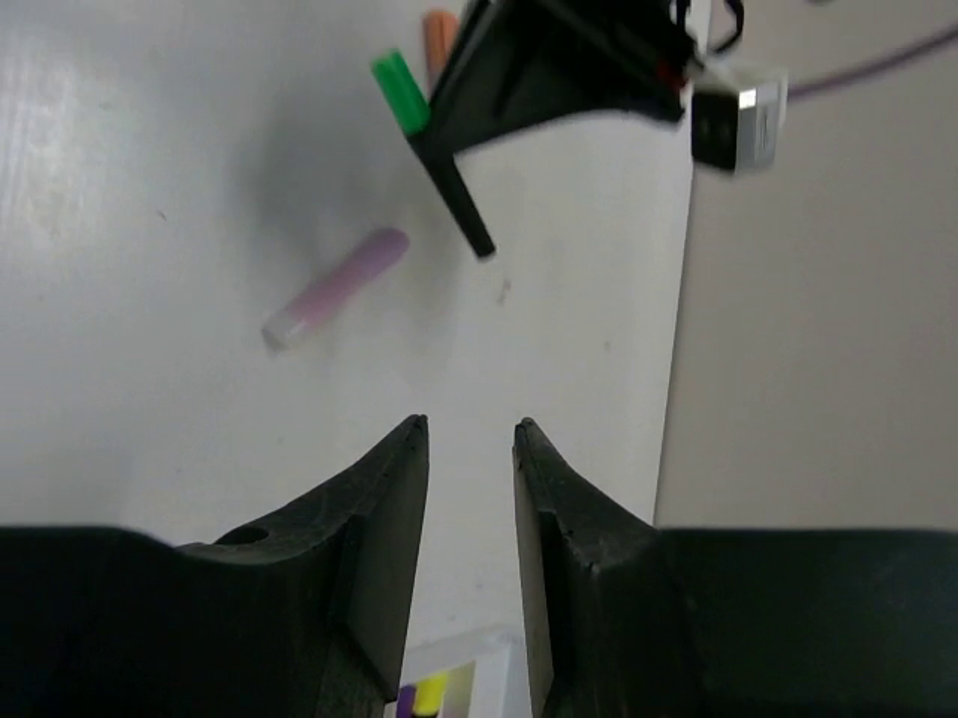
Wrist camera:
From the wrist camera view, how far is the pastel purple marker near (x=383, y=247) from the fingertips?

Approximately 28.9 centimetres.

